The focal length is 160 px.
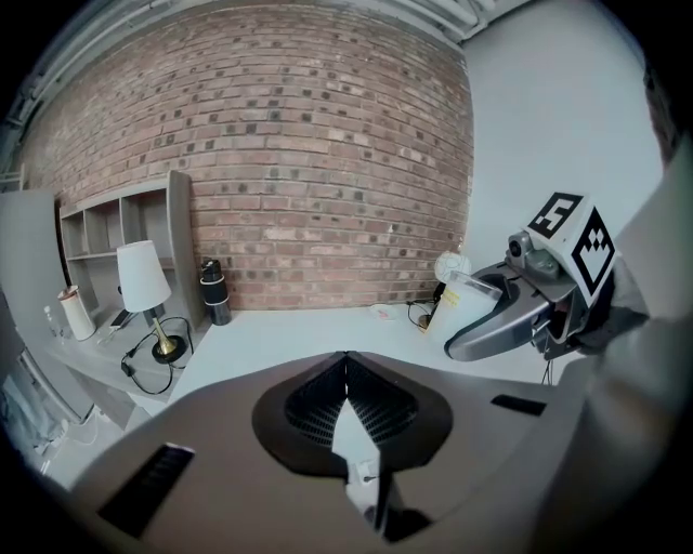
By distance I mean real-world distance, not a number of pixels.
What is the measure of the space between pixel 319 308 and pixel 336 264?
0.227 meters

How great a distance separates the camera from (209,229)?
1.676 ft

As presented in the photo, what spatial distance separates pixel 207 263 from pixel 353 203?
59.5 centimetres

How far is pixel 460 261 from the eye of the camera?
1.585 feet

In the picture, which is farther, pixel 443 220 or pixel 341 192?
pixel 443 220

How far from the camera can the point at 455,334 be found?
12.4cm

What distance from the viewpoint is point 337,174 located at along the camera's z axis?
0.572 metres

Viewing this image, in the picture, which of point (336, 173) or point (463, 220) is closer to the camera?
point (336, 173)

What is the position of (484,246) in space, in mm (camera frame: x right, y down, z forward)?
(762, -164, 731)

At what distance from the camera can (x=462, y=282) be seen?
12.8 cm

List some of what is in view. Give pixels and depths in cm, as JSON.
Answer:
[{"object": "cup", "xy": [465, 294], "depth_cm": 12.3}]

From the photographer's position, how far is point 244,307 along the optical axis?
0.654m

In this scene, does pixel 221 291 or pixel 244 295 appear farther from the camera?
pixel 244 295

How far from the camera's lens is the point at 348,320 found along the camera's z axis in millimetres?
690

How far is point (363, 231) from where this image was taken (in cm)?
67.9

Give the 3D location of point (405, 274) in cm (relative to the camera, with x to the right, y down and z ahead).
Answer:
(31.0, -0.8, 81.7)

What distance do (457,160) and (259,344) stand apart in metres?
1.257

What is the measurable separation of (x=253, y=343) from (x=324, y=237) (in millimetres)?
475
